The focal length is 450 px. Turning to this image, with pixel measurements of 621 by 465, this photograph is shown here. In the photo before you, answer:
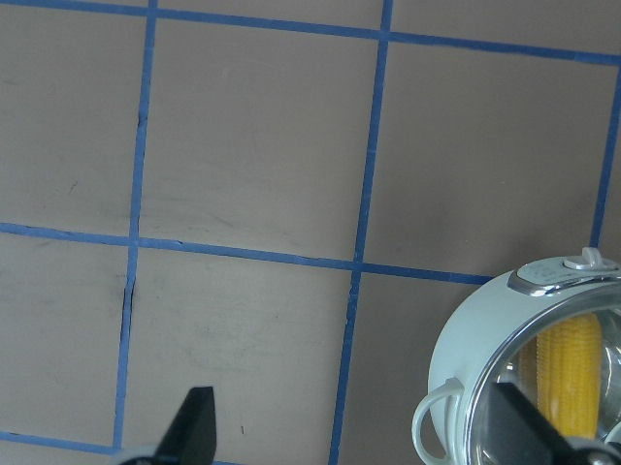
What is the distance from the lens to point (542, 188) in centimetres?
46.2

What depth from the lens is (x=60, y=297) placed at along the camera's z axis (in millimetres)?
487

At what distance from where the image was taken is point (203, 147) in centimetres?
47.0

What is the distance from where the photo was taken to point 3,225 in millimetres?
482

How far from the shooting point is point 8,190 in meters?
0.480

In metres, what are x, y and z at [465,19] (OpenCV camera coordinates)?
(0.152, -0.214, 0.452)

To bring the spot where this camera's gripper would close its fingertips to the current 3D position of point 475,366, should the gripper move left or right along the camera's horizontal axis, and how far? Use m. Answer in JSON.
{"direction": "right", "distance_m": 0.115}

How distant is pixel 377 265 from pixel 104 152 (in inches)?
12.31

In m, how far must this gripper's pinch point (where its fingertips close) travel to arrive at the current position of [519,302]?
0.261

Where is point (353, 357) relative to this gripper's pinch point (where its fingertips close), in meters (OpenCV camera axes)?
(0.030, 0.077, 0.321)

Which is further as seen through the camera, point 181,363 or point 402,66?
point 181,363

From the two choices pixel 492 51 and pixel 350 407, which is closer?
pixel 492 51

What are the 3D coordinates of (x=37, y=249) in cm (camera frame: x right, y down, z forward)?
(-29.9, 1.9, 48.3)

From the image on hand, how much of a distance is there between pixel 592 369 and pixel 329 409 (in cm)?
25.6

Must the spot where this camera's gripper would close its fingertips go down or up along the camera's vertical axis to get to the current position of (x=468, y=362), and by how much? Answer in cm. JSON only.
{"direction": "down", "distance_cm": 4.9}

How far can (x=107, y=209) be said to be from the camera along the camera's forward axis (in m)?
0.478

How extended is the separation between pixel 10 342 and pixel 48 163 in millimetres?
203

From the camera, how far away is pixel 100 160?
474mm

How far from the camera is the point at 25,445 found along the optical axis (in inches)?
19.71

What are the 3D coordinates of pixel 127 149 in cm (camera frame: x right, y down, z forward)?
(-19.7, -8.7, 47.2)

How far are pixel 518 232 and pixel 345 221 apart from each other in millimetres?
180

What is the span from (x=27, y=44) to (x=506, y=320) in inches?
21.23

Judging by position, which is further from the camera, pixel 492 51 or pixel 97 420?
pixel 97 420

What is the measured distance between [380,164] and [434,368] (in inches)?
8.21

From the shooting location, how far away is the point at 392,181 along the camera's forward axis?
0.466 m
